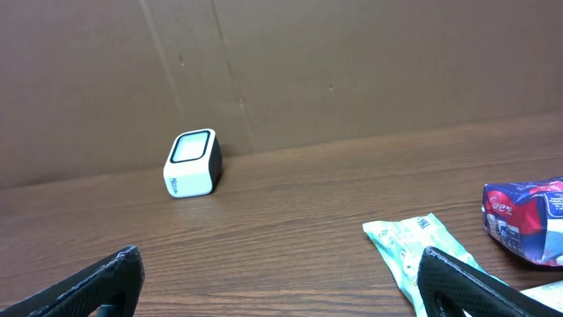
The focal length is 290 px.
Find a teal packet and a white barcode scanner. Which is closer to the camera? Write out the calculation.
Teal packet: pixel (401, 238), depth ≈ 30.7 cm
White barcode scanner: pixel (194, 162), depth ≈ 52.0 cm
Compare the depths: 30.7 < 52.0
Answer: teal packet
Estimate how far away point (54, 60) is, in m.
0.634
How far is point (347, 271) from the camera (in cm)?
31.3
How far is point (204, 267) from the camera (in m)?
0.363
